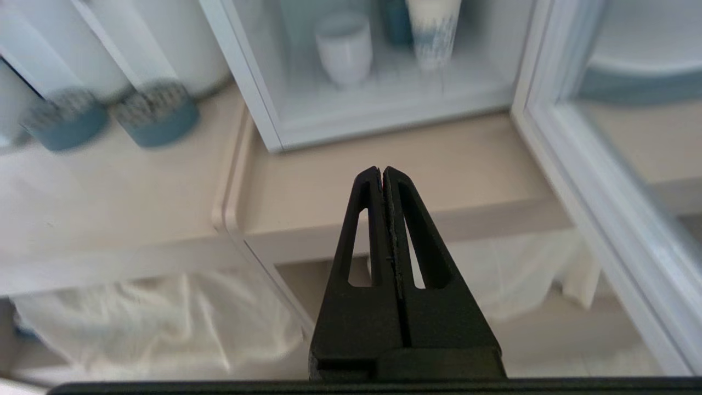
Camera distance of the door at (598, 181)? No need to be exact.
Roughly 0.33 metres from the viewpoint.
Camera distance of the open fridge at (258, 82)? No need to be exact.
Roughly 0.43 metres from the viewpoint.
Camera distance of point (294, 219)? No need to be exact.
Roughly 0.45 metres from the viewpoint.
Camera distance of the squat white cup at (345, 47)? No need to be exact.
Roughly 0.46 metres from the viewpoint.
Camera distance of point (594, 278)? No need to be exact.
Roughly 0.73 metres from the viewpoint.
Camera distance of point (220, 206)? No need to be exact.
Roughly 0.44 metres from the viewpoint.
